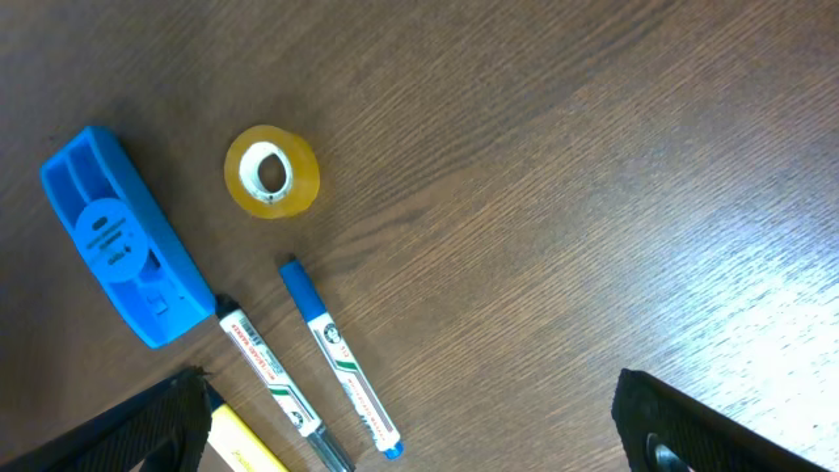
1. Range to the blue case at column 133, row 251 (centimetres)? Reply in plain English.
In this image, the depth of the blue case at column 133, row 251 is roughly 26.8 cm.
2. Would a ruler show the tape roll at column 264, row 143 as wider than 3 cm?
Yes.
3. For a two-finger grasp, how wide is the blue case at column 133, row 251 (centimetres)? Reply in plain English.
A grasp on the blue case at column 133, row 251 requires a jaw opening of about 5.6 cm.
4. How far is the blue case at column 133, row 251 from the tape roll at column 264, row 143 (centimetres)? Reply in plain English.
Straight-line distance, the blue case at column 133, row 251 to the tape roll at column 264, row 143: 11.0 cm.
